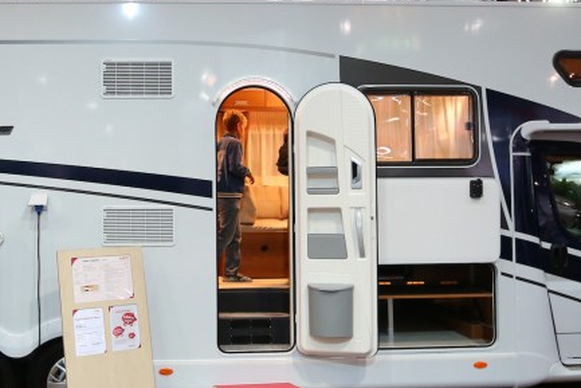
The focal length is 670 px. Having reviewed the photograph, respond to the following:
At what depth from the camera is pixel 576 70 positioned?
474cm

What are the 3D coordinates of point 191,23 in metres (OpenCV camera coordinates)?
(-0.62, -1.06, 4.13)

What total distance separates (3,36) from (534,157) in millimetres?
3496

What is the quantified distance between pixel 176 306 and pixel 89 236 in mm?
683

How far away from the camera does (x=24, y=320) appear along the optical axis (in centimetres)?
386

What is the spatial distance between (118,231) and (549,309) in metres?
2.81

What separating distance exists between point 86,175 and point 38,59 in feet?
2.52

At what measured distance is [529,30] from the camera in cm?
464

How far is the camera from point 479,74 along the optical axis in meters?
4.55

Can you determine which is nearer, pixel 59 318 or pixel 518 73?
pixel 59 318

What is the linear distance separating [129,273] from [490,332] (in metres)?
2.45

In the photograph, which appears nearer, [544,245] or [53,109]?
[53,109]

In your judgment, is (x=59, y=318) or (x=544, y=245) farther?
(x=544, y=245)

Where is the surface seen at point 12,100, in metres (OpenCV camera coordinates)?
(-1.68, -0.57, 3.86)

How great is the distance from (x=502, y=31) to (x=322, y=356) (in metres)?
2.38

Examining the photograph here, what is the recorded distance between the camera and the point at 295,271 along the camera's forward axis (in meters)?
4.22

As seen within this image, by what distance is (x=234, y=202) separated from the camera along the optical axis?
4.83 meters

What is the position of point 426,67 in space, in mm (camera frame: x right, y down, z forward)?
(835, -803, 4452)

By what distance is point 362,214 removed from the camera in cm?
420

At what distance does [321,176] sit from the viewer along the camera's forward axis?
420 cm

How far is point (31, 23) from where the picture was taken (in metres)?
3.92
